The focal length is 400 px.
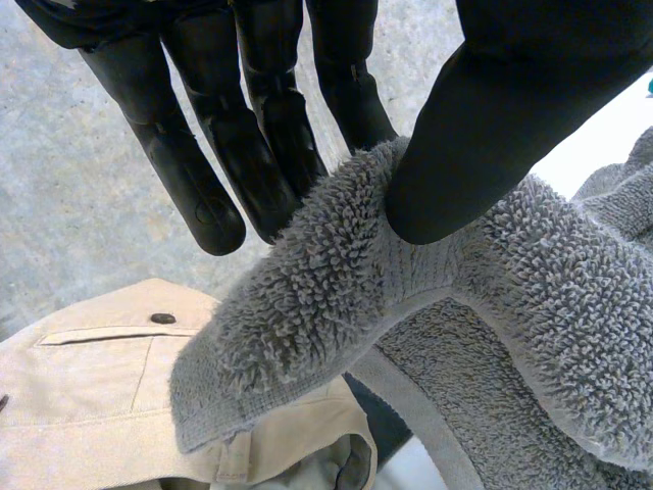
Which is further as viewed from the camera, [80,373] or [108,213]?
[108,213]

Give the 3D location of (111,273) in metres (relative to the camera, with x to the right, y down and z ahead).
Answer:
(-0.309, 0.035, 0.571)

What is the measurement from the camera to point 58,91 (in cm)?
49.0

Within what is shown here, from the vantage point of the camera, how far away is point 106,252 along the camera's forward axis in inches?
22.12

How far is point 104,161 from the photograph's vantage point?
0.53 metres

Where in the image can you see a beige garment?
[102,409]

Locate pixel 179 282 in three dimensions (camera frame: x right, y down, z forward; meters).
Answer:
(-0.228, 0.052, 0.616)

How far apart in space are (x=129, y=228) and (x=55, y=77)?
20.4 centimetres

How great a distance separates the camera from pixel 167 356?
0.22 meters

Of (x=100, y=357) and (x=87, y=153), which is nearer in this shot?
(x=100, y=357)

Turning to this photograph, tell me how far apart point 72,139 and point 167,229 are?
0.17 metres

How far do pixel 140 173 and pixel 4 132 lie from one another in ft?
0.51

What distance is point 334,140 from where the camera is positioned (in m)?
0.71

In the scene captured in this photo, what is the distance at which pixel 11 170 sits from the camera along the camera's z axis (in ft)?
1.62

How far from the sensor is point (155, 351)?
0.23m

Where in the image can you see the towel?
(337, 276)

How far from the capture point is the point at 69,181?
522 millimetres

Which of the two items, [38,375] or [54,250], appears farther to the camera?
[54,250]

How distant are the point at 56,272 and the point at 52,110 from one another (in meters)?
0.21
